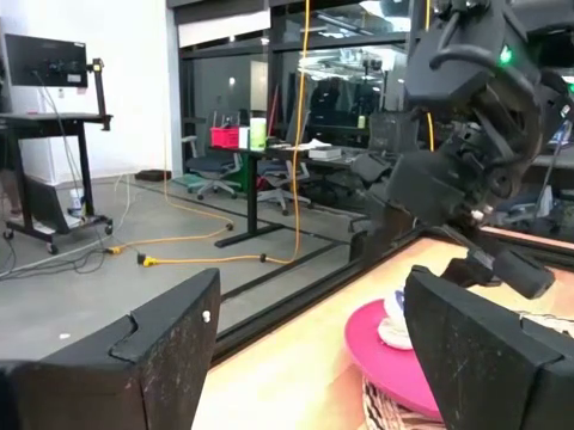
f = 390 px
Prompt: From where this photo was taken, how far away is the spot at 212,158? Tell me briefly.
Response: Maybe 15.1 feet.

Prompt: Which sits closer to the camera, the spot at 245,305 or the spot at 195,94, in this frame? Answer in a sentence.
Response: The spot at 245,305 sits closer.

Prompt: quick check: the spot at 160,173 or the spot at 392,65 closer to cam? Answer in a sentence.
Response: That would be the spot at 392,65.

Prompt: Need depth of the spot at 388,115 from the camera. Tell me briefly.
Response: Looks like 10.6 feet.

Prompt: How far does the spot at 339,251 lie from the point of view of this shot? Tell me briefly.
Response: Somewhere near 10.1 feet.

